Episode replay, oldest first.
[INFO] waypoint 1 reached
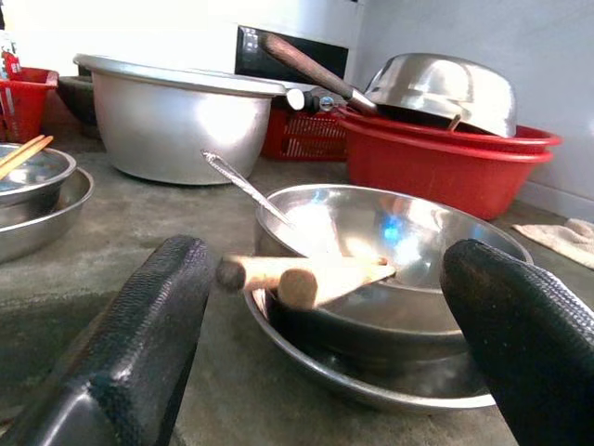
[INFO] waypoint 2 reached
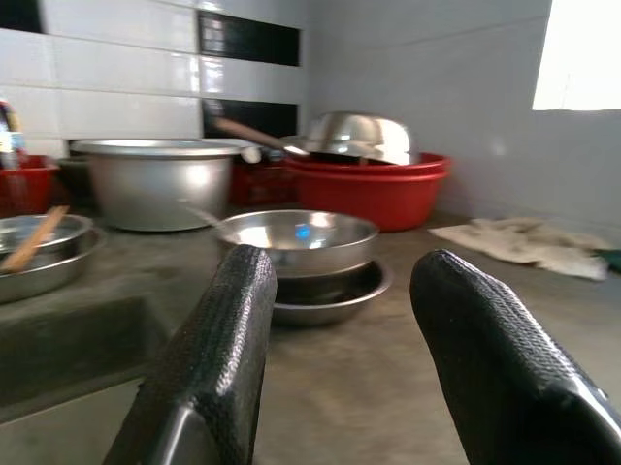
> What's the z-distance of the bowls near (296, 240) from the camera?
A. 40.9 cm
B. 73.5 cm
A. 40.9 cm
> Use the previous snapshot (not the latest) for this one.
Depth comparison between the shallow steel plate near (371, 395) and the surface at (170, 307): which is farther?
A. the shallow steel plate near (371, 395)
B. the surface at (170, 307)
A. the shallow steel plate near (371, 395)
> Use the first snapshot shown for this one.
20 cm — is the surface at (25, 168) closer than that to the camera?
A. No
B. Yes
A. No
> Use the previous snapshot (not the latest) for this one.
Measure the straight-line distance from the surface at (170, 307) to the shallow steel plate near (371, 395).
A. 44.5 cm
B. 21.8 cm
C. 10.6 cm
C. 10.6 cm
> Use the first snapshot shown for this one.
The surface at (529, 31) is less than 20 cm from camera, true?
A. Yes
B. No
B. No
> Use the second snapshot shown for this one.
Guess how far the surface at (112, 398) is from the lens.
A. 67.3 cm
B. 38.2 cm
B. 38.2 cm
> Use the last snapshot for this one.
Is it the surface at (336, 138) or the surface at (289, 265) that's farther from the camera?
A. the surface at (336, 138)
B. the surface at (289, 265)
A. the surface at (336, 138)
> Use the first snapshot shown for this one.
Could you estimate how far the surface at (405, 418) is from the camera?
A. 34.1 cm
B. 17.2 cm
B. 17.2 cm
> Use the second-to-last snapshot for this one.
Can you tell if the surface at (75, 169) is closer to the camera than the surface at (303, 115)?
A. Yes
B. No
A. Yes
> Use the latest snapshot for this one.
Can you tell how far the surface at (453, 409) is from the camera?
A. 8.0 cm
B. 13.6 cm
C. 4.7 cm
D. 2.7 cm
A. 8.0 cm
